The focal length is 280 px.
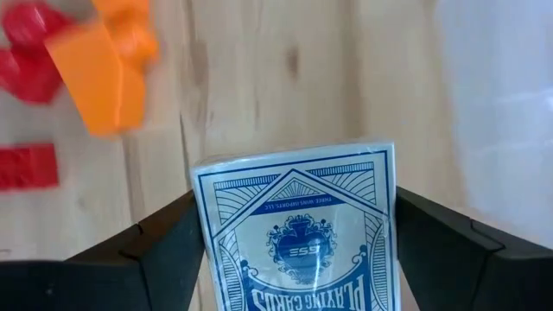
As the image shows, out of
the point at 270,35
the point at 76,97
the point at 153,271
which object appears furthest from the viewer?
the point at 270,35

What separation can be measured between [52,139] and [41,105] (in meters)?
0.025

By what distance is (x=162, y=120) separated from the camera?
204mm

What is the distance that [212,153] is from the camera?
8.08 inches

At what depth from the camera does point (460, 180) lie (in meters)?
0.206

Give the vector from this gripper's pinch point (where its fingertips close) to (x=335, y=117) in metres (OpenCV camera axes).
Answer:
(0.033, -0.045, 0.095)

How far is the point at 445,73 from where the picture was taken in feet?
0.662

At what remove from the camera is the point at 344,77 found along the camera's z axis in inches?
7.96

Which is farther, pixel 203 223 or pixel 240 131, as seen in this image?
pixel 240 131

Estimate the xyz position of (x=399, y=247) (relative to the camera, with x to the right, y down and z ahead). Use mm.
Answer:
(41, 31, 92)

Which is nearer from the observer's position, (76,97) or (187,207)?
(187,207)

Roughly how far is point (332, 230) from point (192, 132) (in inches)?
5.59

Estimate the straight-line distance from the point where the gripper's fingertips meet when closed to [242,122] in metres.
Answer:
0.109

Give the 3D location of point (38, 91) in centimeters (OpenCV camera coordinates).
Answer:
(-15.5, -4.1, 18.3)

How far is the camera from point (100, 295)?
4.7 cm

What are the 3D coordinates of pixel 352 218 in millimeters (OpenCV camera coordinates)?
(25, 21, 93)

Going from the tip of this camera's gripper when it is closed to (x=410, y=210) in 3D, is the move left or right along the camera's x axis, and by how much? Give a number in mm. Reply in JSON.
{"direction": "right", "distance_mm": 31}

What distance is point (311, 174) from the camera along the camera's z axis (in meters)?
0.090

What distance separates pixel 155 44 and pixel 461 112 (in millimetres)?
218

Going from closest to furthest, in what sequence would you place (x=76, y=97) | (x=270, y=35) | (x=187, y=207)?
1. (x=187, y=207)
2. (x=76, y=97)
3. (x=270, y=35)

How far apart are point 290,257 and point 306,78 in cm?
14.1

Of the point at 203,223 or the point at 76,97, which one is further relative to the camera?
the point at 76,97

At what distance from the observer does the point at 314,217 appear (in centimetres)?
9.3

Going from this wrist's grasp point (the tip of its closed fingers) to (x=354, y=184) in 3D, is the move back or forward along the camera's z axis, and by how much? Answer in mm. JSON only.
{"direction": "back", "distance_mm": 19}

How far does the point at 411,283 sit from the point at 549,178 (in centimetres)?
20.2

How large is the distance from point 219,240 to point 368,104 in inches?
6.07

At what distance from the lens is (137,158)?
205 millimetres
